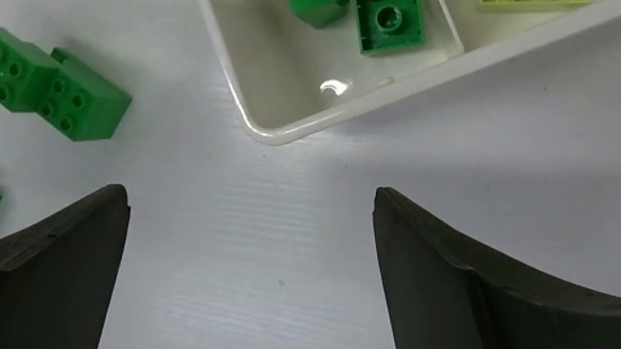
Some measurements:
Q: If the arm must grab whichever item is horizontally nearer the left edge of the image, which does it take, the dark green lego near <390, 18> or the dark green brick near <13, 70>?
A: the dark green brick
Q: If the left half of the photo were blacked out, could you still see the dark green brick near <13, 70>?
A: no
Q: If a left-to-right scan line sweeps across the photo, does it pass the gripper before or after the dark green lego near <390, 18>?
A: before
